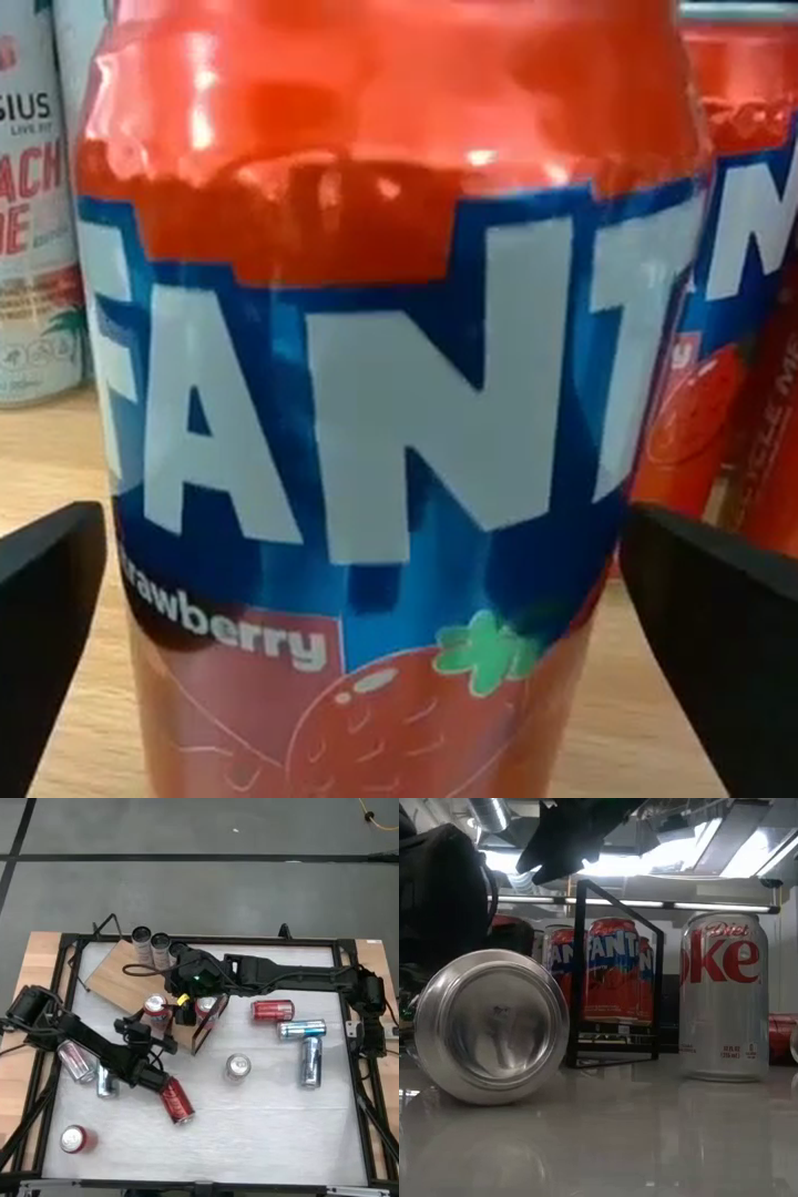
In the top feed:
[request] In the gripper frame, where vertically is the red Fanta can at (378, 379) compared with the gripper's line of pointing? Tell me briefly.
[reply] It's 3.7cm up.
